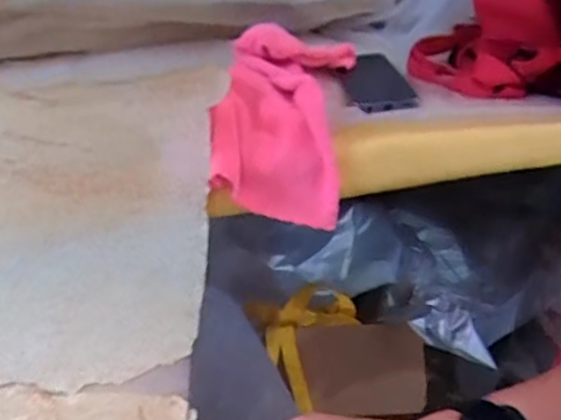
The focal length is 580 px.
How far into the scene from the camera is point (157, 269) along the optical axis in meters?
0.542

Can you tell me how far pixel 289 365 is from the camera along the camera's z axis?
800 millimetres

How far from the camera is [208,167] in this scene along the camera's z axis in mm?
536

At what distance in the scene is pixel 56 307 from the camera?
528mm

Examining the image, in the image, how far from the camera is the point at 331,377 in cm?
79.8

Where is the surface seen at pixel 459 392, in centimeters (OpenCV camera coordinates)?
(32.1, 32.7, 103.8)

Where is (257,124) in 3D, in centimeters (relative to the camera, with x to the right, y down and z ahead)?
(-2.4, -8.6, 58.1)

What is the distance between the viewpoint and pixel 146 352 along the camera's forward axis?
1.679 feet

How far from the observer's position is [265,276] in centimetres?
96.5

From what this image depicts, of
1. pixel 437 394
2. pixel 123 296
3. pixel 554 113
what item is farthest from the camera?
pixel 437 394

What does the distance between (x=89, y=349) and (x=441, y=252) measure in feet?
2.245

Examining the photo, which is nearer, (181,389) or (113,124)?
(181,389)

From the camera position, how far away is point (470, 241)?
39.17 inches

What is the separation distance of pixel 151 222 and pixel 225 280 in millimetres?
421

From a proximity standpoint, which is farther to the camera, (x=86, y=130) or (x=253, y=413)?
(x=253, y=413)

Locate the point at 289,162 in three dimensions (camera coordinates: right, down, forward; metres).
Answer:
(0.009, -0.046, 0.566)

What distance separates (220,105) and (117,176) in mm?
127

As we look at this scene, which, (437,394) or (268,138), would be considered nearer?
(268,138)

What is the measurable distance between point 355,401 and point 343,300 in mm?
140

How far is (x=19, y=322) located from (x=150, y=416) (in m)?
0.160

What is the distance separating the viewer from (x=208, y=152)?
1.764ft

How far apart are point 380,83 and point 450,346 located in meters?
0.365

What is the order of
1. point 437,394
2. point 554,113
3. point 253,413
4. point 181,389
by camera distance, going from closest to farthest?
1. point 181,389
2. point 554,113
3. point 253,413
4. point 437,394
